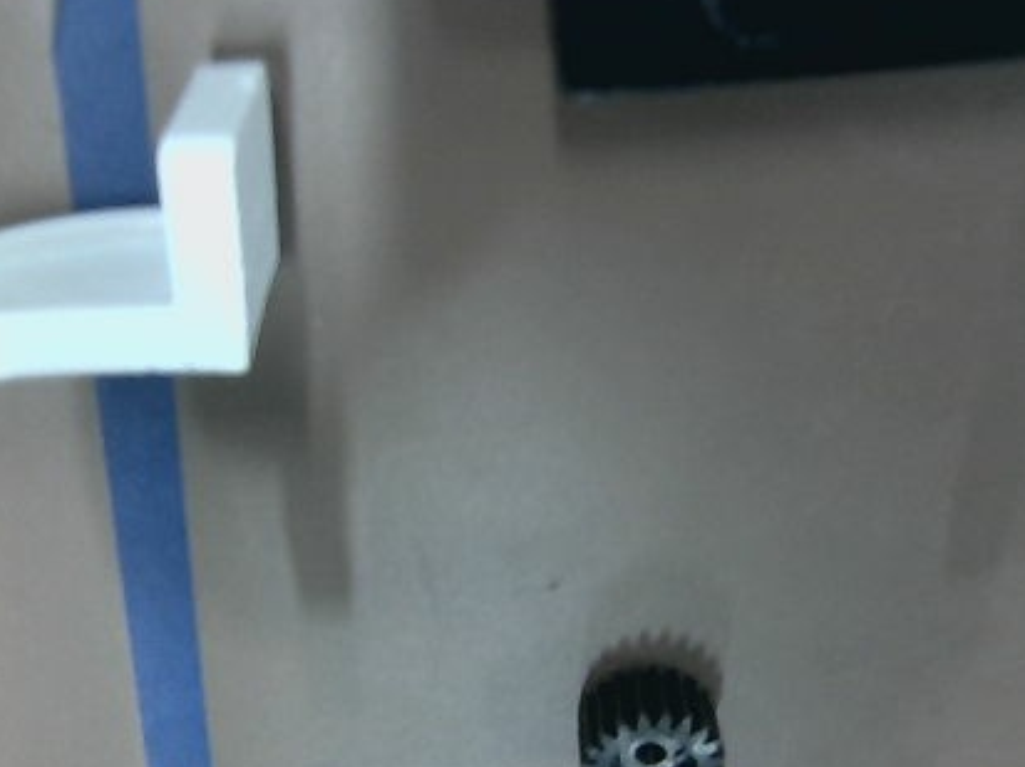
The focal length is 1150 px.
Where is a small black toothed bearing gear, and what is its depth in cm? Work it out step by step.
Pixel: (649, 723)
Endpoints: (579, 748), (718, 737)
Size in pixels = √((718 - 579)² + (748 - 737)²) = 139 px
Real size ≈ 2.1 cm
Depth = focal length × real size / size in pixels = 1150 × 2.1 / 139 = 17.4 cm
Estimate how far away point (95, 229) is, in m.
0.136
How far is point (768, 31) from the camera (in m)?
0.121
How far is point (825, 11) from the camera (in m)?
0.120
